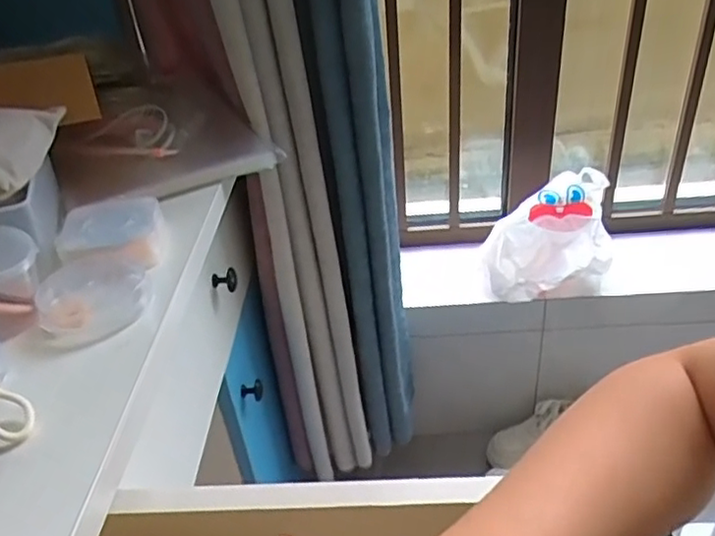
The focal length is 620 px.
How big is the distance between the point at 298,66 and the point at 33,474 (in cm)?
52.3

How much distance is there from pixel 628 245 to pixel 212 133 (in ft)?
2.765

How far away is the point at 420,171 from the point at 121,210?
5.318 ft

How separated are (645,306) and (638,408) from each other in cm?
86.2

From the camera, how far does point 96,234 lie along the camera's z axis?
0.510 meters

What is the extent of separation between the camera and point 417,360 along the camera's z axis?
1.185m

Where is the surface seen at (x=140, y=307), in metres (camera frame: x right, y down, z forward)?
(-0.167, 0.030, 0.477)

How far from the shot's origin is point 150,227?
0.512 metres

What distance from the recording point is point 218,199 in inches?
24.44

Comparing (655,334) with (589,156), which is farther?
(589,156)

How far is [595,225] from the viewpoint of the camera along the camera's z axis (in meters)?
1.094

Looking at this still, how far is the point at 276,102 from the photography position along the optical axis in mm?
724

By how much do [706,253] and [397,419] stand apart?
2.151 feet

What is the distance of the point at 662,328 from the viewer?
112.2 cm

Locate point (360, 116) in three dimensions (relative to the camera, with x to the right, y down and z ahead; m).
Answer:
(0.004, -0.189, 0.774)

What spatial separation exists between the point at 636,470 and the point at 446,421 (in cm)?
100.1

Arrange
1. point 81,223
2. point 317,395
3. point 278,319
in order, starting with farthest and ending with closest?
point 317,395 > point 278,319 > point 81,223

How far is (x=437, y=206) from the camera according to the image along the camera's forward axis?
1433 millimetres

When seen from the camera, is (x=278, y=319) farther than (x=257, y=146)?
Yes

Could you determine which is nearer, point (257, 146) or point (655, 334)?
point (257, 146)

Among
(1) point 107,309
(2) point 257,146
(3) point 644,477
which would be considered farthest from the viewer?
(2) point 257,146

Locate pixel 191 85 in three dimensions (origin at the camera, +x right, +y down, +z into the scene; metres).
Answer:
(-0.218, -0.239, 0.812)

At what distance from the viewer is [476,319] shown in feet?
3.668
